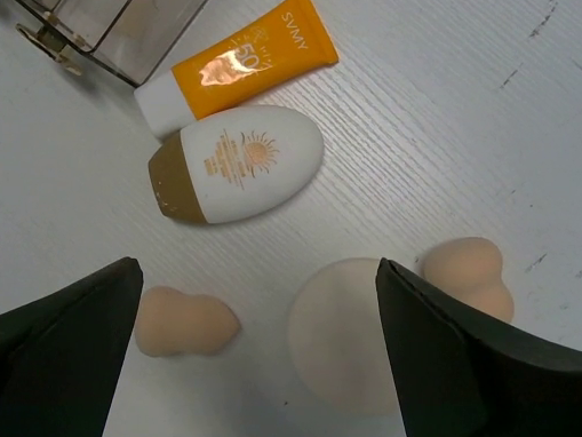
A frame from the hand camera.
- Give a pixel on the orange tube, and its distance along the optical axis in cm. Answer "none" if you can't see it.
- 237,65, 25.2 cm
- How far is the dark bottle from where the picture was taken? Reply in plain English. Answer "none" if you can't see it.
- none
